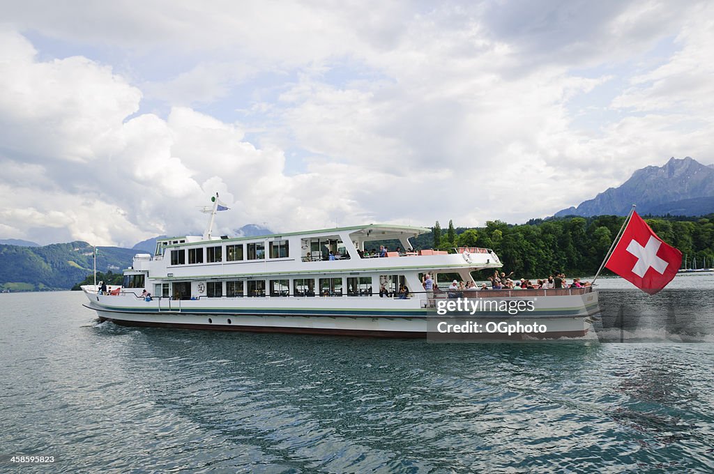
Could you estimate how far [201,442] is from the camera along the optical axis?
10586mm

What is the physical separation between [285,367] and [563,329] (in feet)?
40.8

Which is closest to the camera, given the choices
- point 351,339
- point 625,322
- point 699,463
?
point 699,463

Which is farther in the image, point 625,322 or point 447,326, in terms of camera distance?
point 625,322

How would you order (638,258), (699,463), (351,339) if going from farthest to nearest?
(351,339), (638,258), (699,463)

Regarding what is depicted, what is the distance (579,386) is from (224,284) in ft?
69.0

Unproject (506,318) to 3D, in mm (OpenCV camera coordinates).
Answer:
(6810, 3730, 20156)

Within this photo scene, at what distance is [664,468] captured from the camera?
852 cm

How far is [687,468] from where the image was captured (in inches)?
334

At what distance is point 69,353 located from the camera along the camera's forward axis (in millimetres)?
23438

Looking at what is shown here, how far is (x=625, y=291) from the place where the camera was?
5259 centimetres

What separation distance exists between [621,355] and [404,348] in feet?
28.3

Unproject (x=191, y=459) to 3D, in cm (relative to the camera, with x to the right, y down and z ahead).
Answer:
(-364, 488, 973)

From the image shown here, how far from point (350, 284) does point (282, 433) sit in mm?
13374

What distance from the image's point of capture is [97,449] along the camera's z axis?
416 inches

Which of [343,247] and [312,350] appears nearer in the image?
[312,350]

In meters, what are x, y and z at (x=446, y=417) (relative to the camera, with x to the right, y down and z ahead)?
(2.28, 4.61, 11.27)

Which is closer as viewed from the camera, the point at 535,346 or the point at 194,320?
the point at 535,346

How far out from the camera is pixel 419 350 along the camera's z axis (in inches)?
755

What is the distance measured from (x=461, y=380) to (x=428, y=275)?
7.89 meters

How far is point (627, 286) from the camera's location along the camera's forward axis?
198 feet

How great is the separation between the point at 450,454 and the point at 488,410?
2732mm

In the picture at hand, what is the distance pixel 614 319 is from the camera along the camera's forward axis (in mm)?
28578
